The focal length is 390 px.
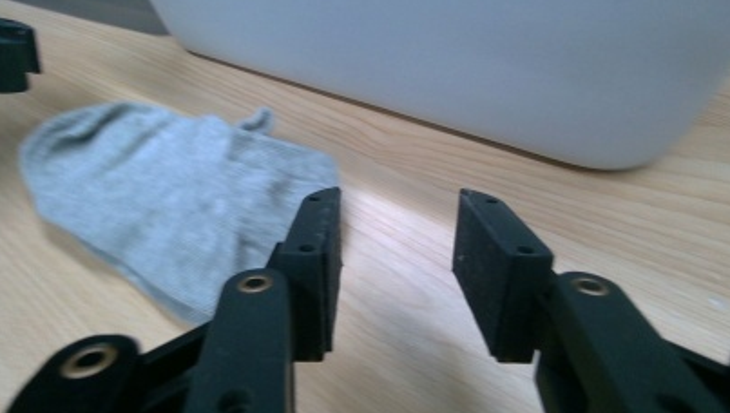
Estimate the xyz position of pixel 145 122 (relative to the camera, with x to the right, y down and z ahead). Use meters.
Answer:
(-0.114, -0.044, 0.204)

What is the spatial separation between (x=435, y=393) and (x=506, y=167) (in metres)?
0.094

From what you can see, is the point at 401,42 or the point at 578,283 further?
the point at 401,42

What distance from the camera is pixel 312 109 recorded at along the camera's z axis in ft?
0.675

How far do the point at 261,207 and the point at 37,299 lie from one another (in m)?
0.095

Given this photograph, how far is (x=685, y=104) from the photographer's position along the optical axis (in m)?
0.122

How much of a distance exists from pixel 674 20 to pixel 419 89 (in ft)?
0.291

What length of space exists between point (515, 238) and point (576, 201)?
8.6cm

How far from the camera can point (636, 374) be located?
50mm

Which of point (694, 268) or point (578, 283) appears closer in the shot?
point (578, 283)

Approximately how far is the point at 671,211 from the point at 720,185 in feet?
0.076

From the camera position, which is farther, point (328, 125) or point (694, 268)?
point (328, 125)

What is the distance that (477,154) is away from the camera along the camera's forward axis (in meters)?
0.169

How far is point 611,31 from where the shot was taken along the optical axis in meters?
0.112

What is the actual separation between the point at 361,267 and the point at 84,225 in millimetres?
119

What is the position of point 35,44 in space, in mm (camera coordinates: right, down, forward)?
(-160, -79, 191)

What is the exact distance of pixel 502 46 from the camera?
0.439ft

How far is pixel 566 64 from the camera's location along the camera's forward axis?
0.126 m

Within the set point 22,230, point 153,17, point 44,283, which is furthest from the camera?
point 153,17

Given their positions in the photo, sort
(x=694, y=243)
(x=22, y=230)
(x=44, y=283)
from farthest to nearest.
(x=22, y=230)
(x=44, y=283)
(x=694, y=243)

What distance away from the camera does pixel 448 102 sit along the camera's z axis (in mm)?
166

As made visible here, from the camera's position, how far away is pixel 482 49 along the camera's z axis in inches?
5.49

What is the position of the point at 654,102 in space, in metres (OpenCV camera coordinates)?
(0.091, -0.033, 0.122)
